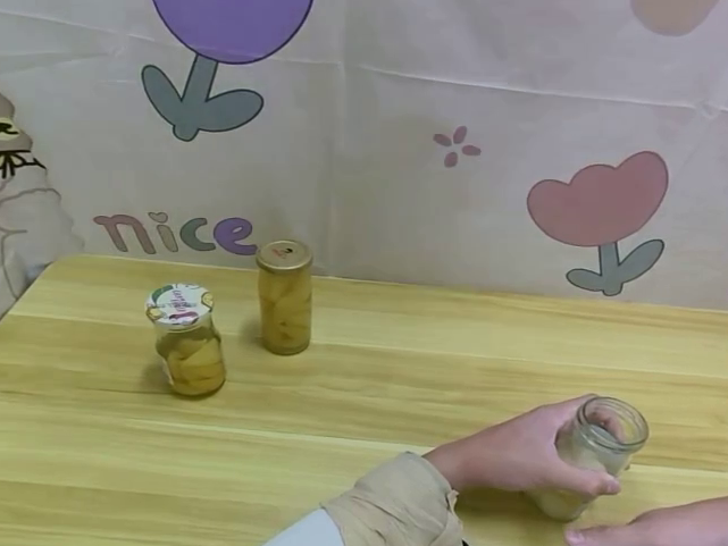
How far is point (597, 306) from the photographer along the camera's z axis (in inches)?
27.52

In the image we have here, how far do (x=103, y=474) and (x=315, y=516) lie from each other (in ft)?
0.689

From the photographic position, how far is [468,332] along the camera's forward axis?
0.633 metres

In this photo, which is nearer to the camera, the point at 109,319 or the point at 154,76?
the point at 154,76

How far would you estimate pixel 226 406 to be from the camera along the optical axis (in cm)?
52.3

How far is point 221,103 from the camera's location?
0.544 metres

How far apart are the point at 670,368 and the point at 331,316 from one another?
40.3 cm

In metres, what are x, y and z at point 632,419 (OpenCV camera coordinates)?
(0.202, 0.124, 0.389)

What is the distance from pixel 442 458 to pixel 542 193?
0.344 meters

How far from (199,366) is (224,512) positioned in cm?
15.2

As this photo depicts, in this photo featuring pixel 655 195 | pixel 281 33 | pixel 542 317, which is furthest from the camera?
pixel 542 317

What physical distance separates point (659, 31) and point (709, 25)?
0.141ft

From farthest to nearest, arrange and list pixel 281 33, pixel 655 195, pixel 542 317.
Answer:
pixel 542 317, pixel 655 195, pixel 281 33

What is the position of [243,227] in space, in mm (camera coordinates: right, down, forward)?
(-150, -61, 662)

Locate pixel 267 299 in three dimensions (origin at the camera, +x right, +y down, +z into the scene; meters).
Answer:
(-0.099, 0.031, 0.542)

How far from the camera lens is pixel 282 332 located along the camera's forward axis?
22.42 inches

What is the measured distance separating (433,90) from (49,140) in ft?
1.327

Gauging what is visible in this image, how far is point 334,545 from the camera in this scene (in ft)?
1.126

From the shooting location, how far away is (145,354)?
58.2cm

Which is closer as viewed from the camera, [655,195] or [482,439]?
[482,439]

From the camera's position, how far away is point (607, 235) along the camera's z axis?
0.637m

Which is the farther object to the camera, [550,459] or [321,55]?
[321,55]

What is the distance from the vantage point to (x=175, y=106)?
54.6 centimetres
